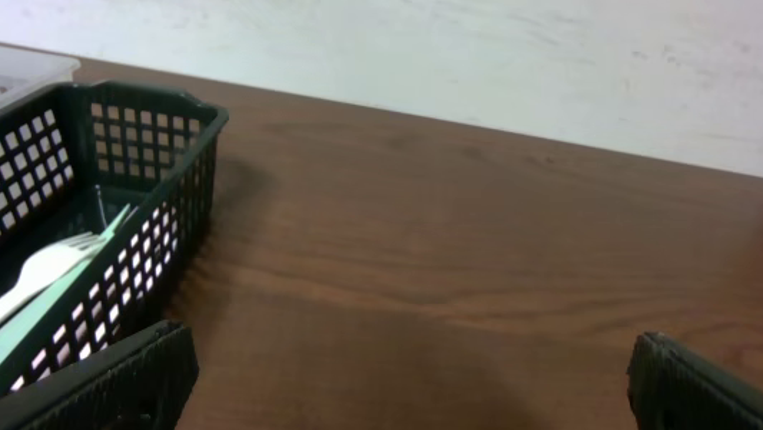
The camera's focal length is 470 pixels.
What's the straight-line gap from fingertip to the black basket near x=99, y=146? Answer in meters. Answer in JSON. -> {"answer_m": 0.375}
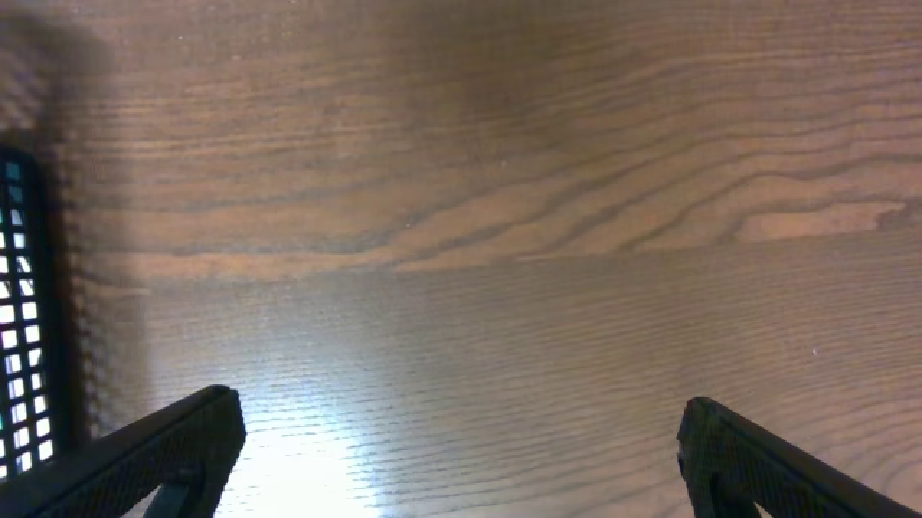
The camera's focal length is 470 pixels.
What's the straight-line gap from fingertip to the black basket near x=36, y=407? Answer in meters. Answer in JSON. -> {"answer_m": 0.269}
